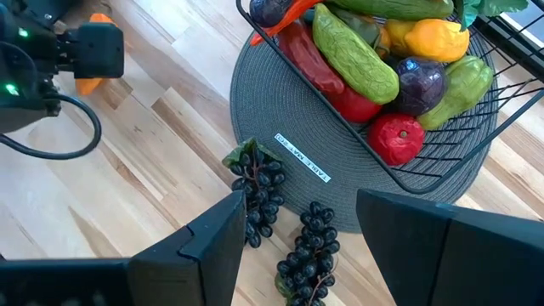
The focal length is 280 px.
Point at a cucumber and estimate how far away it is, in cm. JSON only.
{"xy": [353, 51], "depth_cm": 28.8}
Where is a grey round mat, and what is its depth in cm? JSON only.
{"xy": [280, 110], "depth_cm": 40.3}
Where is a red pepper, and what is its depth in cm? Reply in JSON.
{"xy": [307, 59], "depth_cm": 31.1}
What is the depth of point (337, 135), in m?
0.395
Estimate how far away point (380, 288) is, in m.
0.372
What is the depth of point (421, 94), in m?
0.297
